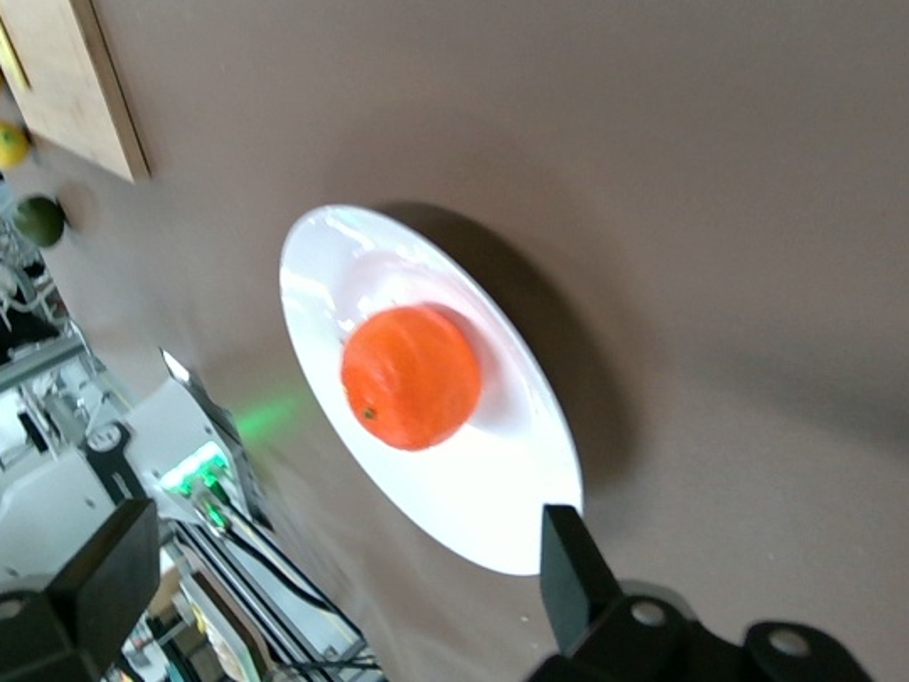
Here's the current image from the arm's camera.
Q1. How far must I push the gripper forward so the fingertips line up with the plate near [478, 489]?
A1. 18.1cm

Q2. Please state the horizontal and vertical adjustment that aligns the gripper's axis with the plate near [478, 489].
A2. 5.6cm right / 7.5cm down

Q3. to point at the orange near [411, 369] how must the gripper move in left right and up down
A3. 1.8cm right / 0.3cm up

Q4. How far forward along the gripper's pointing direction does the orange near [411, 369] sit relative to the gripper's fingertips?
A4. 13.6cm

